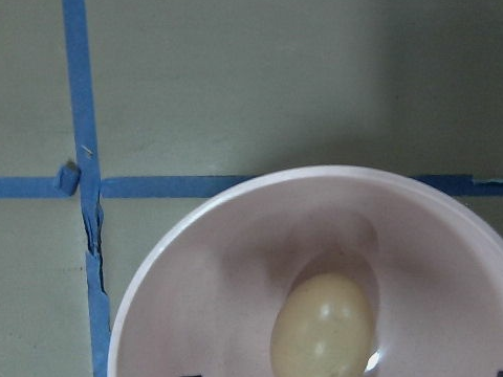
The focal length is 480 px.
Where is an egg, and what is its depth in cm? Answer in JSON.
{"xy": [323, 327], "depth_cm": 19.5}
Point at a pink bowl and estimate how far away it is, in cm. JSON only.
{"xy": [460, 315], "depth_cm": 19.8}
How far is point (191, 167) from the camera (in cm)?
22.0
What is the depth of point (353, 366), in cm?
19.5
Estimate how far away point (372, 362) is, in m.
0.226
